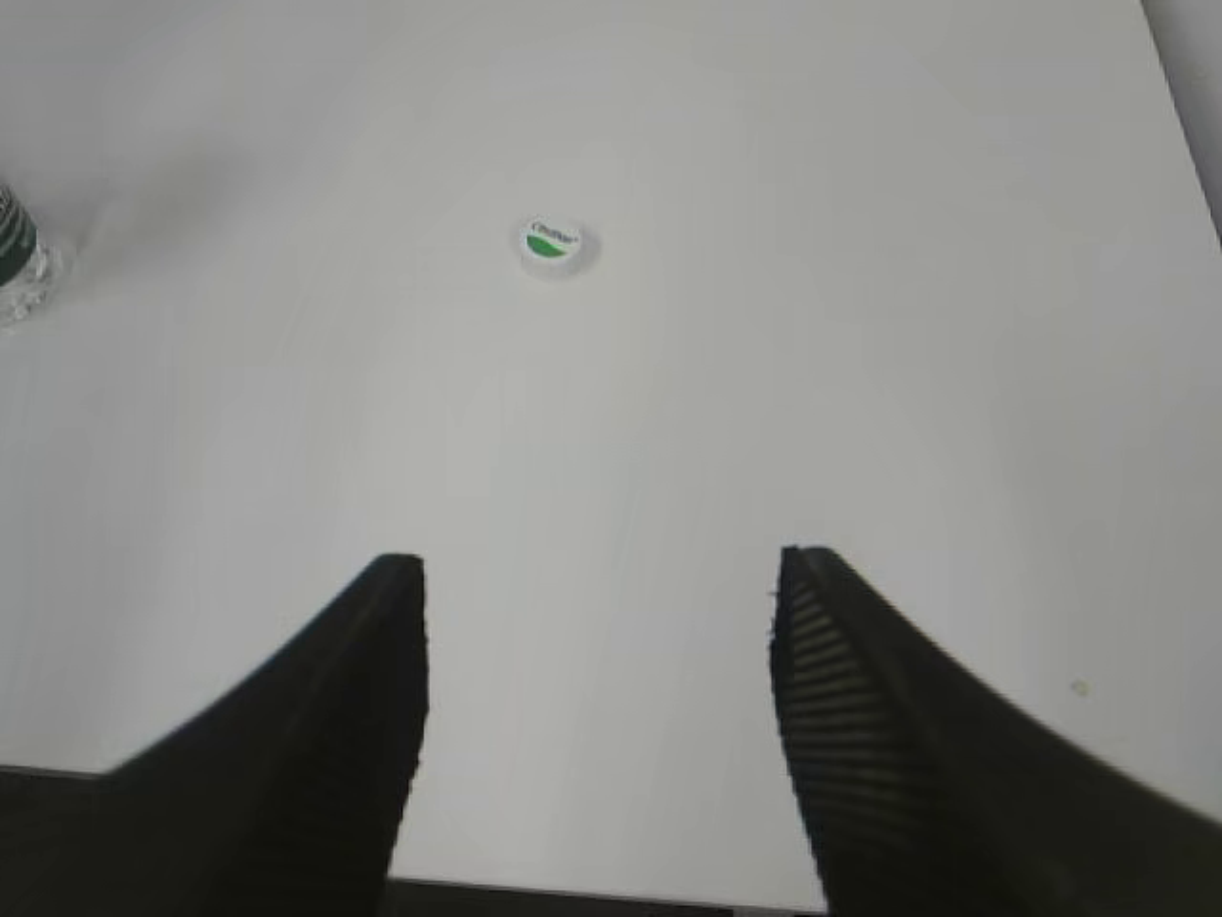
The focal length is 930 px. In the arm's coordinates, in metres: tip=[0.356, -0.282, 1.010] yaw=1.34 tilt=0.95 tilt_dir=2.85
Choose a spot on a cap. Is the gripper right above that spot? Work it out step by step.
Cap: pixel (552, 243)
Going straight down, the gripper lands at: (537, 837)
Gap right in the picture ≈ 0.000 m
Gap up in the picture ≈ 0.263 m
Picture right, in the arm's axes = (cos(yaw), sin(yaw)) = (cos(1.34), sin(1.34)) = (0.229, 0.973)
Picture up, in the arm's axes = (-sin(yaw), cos(yaw)) = (-0.973, 0.229)
Move = gap right * picture right + gap up * picture up = 0.000 * (0.229, 0.973) + 0.263 * (-0.973, 0.229) = (-0.256, 0.060) m
Goal = tip + move = (0.356, -0.282) + (-0.256, 0.060) = (0.100, -0.222) m
Length of the move = sqrt((-0.256)^2 + 0.060^2) = 0.263 m
Lined up (within 0.02 m)? 0.263 >= 0.02, so no
